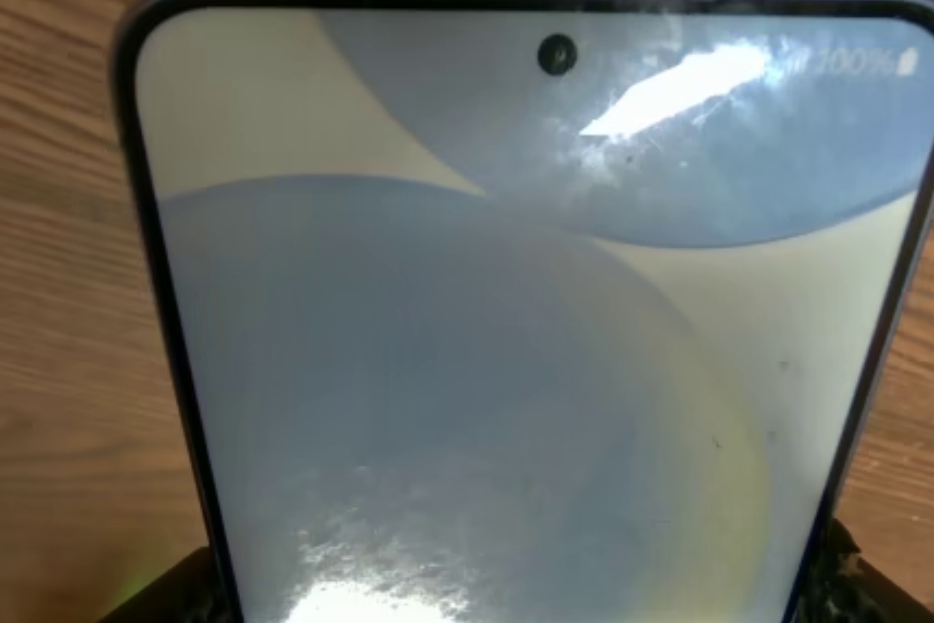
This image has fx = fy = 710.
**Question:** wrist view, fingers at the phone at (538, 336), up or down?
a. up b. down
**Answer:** a

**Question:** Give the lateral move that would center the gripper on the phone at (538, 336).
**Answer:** 6 millimetres to the right

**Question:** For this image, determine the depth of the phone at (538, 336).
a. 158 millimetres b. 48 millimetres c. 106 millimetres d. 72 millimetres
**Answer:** d

